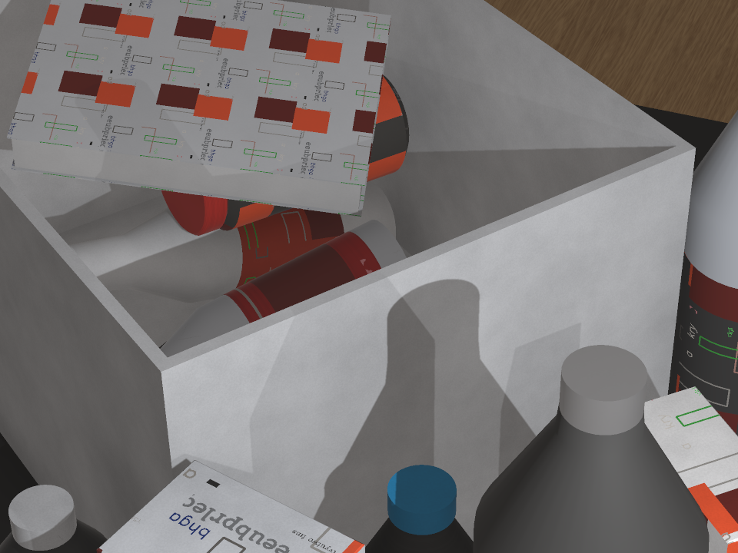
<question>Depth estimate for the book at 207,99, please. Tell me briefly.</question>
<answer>101.2 centimetres.</answer>
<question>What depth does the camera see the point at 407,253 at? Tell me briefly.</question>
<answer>Looks like 120.5 centimetres.</answer>
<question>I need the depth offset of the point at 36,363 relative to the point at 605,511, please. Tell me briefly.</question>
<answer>It's 30.5 centimetres deeper.</answer>
